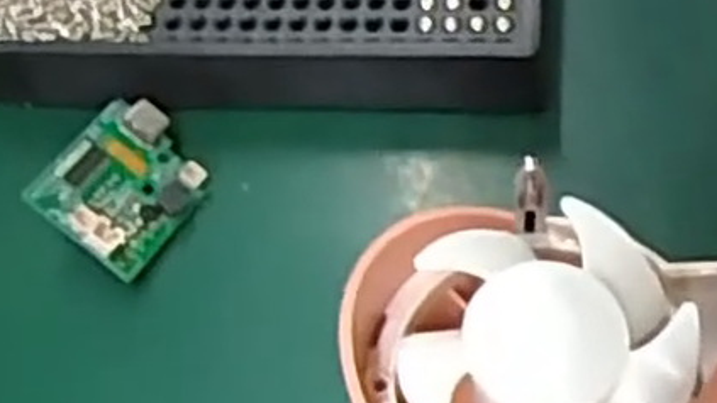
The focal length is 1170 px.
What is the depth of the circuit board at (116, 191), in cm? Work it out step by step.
Endpoints: (169, 118), (64, 237)
Physical size ≈ 3.4 cm
Size in the image = √((169 - 64)² + (237 - 118)²) = 159 px
Distance from the camera = focal length · physical size / size in the image = 1170 · 3.4 / 159 = 25.0 cm
